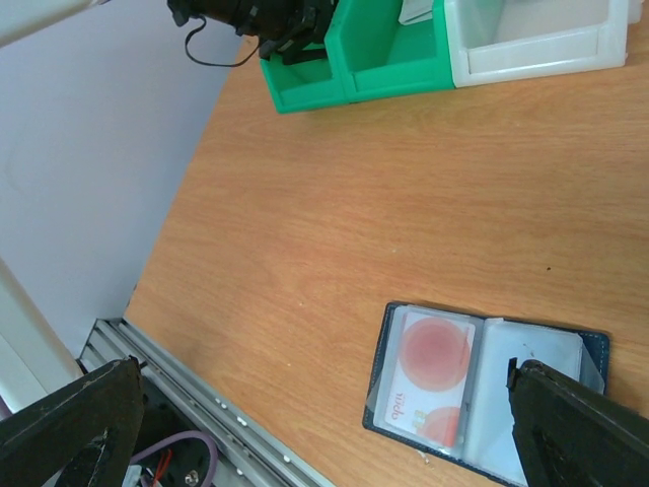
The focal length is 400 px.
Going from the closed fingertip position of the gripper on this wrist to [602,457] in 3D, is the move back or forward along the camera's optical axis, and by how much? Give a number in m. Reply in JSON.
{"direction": "back", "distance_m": 0.032}

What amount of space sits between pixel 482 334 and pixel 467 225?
9.0 centimetres

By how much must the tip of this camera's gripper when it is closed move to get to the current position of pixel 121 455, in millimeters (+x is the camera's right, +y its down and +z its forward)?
(-44, 13, -10)

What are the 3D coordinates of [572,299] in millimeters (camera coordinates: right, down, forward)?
(166, 39, 261)

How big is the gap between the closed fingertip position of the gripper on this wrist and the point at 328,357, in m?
0.283

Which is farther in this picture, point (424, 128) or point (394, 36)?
point (394, 36)

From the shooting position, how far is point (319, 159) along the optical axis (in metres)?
0.471

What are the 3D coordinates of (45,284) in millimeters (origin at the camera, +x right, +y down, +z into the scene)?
(-444, 71, 634)

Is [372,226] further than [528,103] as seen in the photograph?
Yes

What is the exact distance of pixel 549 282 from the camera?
0.897 ft

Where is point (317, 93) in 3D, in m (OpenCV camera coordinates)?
(-0.004, -0.164, 0.444)

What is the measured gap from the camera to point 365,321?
35.6cm

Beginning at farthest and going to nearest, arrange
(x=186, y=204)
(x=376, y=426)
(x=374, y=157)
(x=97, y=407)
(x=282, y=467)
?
1. (x=186, y=204)
2. (x=374, y=157)
3. (x=282, y=467)
4. (x=376, y=426)
5. (x=97, y=407)

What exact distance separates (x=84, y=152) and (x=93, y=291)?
23.6 centimetres

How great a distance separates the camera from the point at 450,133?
0.367 m

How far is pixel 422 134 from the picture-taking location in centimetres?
38.8

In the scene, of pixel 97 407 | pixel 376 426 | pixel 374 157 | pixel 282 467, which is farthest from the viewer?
pixel 374 157

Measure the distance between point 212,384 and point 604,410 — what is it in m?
0.450

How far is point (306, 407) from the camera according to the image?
0.365 m

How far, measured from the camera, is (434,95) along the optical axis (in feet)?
1.292

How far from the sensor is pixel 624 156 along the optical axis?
27.0 cm

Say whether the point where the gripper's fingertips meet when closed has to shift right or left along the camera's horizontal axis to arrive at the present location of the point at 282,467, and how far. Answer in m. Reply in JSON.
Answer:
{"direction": "left", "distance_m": 0.036}

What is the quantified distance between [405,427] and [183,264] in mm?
410

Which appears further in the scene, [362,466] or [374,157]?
[374,157]

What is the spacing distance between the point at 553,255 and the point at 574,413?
0.789 feet

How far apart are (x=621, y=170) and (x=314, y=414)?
30.6cm

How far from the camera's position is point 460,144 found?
1.168ft
